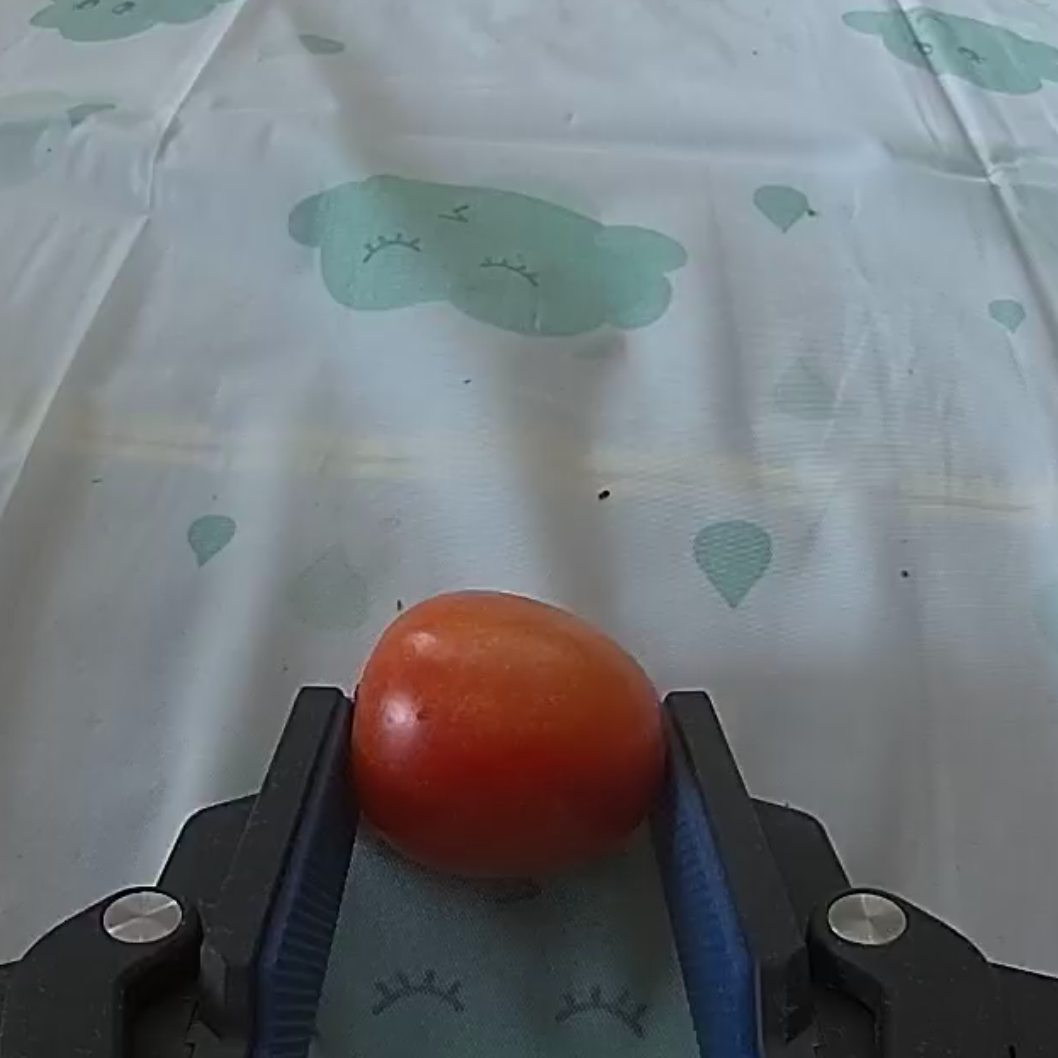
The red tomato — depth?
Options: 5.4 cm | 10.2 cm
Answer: 10.2 cm
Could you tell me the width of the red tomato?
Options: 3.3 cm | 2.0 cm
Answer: 3.3 cm
